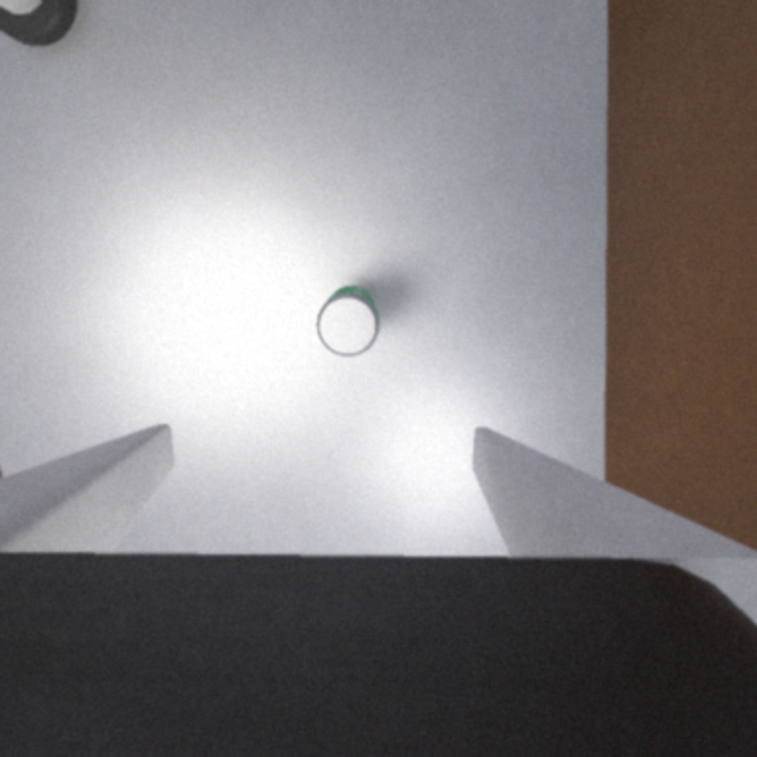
1. How far apart are the fingertips and the can at (347,322)?
(a) 0.07 meters
(b) 0.14 meters
(c) 0.26 meters
c
2. Is the fingertip distance to the point at (527,255) shorter than 0.2 meters?
(a) No
(b) Yes
a
3. What is the Euclidean distance from the gripper fingertips to the point at (505,357)?
(a) 0.43 meters
(b) 0.28 meters
(c) 0.12 meters
(d) 0.18 meters
a
4. Which way should the end effector shift to line up with the point at (310,304), left or right?
(a) left
(b) right
a
